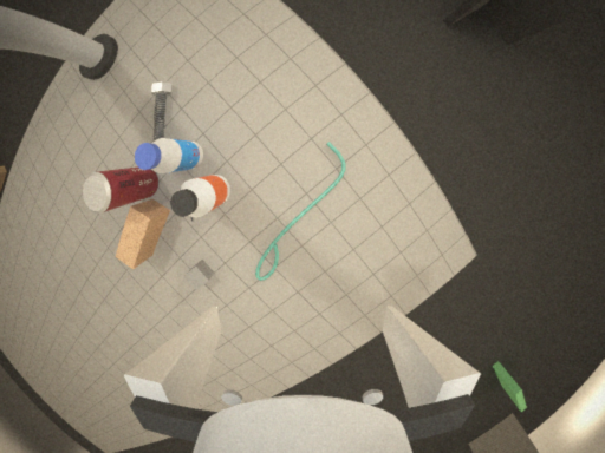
farther from camera (the bottle at column 200, row 196 vs the bolt at column 161, row 105): The bolt.
the point at column 138, row 289 distance from viewpoint: 43.8 centimetres.
camera depth of the box at column 141, row 232: 34.0 centimetres.
the can at column 118, row 188 range from camera: 27.9 centimetres.
camera depth of the block at column 199, row 274: 39.5 centimetres.
depth diff the point at column 494, row 323 - the point at column 260, row 32: 89.8 centimetres.
